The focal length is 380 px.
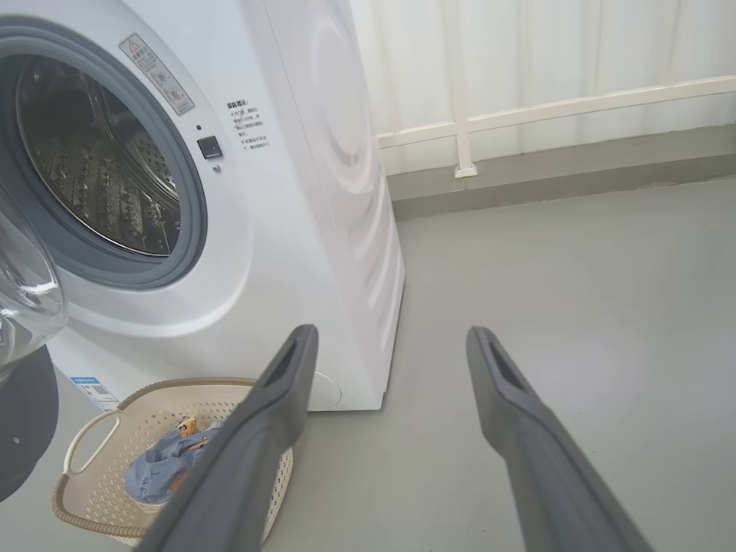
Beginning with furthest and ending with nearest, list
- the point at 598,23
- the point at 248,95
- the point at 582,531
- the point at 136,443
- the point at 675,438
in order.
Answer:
the point at 598,23 → the point at 136,443 → the point at 675,438 → the point at 248,95 → the point at 582,531

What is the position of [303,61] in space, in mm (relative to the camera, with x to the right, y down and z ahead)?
(-75, -247, 454)

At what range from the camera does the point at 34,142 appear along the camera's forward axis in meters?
0.589

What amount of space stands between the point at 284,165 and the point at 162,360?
1.416 ft

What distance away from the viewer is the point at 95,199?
2.245 feet

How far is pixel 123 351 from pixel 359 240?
44.4 cm

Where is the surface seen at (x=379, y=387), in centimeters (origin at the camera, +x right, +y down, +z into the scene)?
(1.8, 18.9, 63.0)

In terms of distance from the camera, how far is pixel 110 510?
531 mm

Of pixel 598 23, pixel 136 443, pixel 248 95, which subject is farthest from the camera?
pixel 598 23

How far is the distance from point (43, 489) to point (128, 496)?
0.968 ft

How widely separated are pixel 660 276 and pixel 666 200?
0.383 metres

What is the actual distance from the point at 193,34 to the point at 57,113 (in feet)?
1.578

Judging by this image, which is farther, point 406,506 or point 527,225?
point 527,225

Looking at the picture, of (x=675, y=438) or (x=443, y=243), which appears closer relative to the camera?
(x=675, y=438)

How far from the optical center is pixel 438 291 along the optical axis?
0.917m

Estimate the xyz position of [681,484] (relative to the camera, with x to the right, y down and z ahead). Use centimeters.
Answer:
(40.2, 26.6, 43.8)

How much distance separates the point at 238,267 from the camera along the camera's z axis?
0.514 meters

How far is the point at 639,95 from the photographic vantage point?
110.2 centimetres

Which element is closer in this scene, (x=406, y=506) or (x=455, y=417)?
(x=406, y=506)

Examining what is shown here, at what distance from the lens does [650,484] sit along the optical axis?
17.61 inches

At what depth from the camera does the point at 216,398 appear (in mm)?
626

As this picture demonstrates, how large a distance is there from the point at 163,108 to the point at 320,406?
0.485 m

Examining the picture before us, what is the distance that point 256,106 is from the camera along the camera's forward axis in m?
0.384
